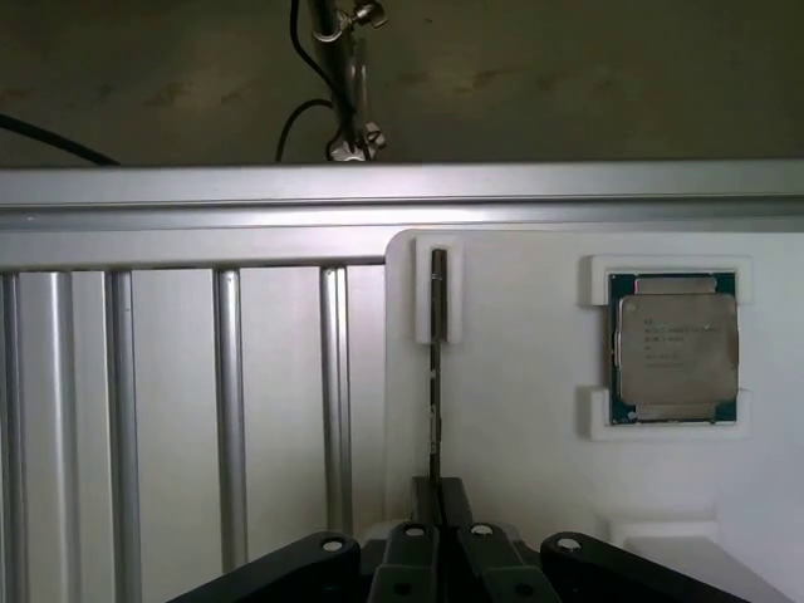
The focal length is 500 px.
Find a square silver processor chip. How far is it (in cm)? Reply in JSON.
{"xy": [676, 351], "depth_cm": 16.7}
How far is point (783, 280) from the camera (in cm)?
18.1
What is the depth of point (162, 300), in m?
0.183
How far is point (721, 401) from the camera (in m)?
0.168
